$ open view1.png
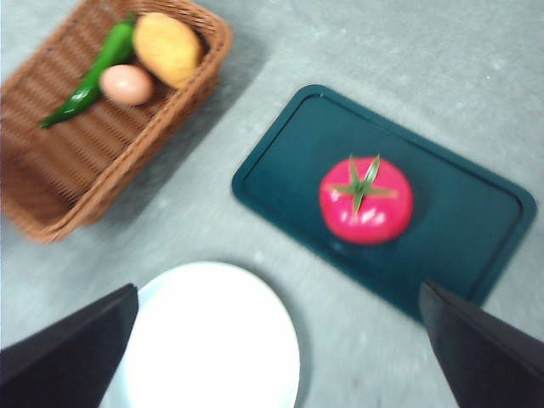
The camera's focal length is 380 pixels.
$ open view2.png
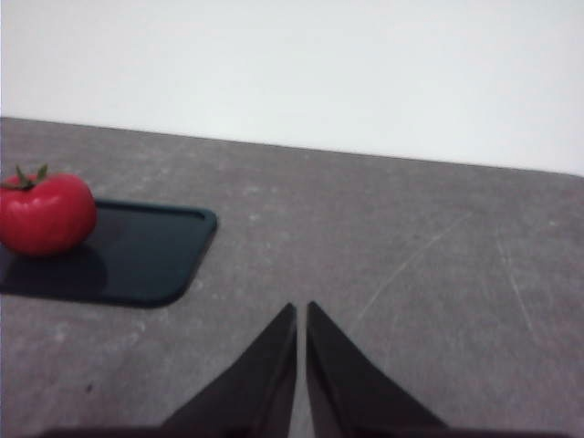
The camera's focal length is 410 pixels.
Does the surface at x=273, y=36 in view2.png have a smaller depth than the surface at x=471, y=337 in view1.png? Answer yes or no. no
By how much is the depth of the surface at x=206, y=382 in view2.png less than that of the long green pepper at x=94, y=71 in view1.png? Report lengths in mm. 160 millimetres
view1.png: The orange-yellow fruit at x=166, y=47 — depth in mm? 390 millimetres
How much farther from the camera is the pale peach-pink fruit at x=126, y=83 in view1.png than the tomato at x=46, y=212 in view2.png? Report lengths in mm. 77 millimetres
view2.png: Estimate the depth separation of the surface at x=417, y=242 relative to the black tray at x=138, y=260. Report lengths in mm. 88 millimetres
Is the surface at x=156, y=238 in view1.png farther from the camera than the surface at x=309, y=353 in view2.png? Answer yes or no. yes
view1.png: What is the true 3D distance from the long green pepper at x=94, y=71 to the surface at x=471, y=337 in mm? 456 millimetres
